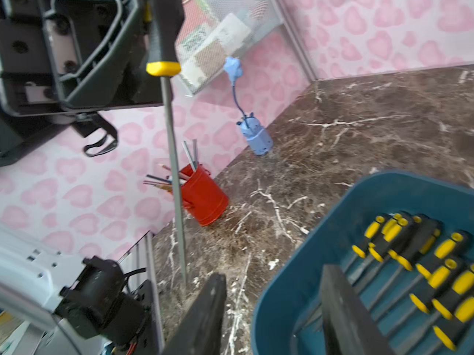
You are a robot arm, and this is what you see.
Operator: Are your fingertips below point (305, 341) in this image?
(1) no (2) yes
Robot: 1
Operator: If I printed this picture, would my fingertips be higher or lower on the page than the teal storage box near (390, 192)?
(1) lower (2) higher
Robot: 1
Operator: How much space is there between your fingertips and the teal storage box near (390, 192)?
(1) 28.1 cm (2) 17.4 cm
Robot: 1
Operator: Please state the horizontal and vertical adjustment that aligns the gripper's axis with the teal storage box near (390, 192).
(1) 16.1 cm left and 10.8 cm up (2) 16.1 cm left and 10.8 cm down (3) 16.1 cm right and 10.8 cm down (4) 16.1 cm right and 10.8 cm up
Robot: 3
